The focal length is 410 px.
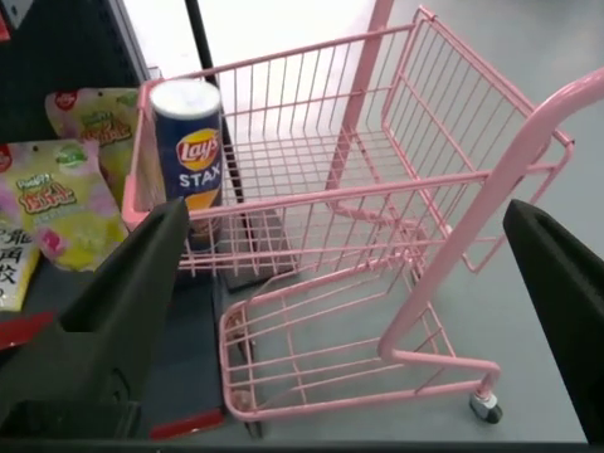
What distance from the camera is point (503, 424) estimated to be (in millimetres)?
1004

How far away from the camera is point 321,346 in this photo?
1115 mm

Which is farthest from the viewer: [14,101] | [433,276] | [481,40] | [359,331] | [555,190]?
[481,40]

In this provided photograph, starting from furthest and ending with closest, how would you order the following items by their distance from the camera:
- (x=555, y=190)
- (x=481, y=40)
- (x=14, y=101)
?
(x=481, y=40)
(x=555, y=190)
(x=14, y=101)

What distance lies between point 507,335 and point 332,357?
1.650 ft

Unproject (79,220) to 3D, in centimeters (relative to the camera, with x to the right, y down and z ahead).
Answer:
(-31.7, -0.8, 60.0)

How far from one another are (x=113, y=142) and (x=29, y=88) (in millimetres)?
152

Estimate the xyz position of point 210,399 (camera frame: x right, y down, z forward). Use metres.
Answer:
(-0.197, 0.375, 0.903)

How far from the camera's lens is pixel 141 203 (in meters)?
0.46

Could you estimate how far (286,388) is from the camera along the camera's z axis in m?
1.02

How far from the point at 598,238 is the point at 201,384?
4.257 feet

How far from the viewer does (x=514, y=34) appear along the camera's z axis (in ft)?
7.65

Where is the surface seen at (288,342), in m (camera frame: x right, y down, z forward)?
(-0.035, 0.308, 1.100)

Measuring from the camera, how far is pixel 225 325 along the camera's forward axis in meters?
1.02

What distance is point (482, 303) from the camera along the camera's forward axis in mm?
1215

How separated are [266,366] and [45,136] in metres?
0.71

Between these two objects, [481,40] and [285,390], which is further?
[481,40]

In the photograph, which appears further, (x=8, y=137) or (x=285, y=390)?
(x=285, y=390)

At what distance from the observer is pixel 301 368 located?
1066 millimetres

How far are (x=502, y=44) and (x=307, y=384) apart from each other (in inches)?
85.50

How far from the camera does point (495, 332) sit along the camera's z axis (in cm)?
115.7

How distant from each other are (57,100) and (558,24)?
9.022 ft

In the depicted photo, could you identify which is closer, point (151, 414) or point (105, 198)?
point (105, 198)
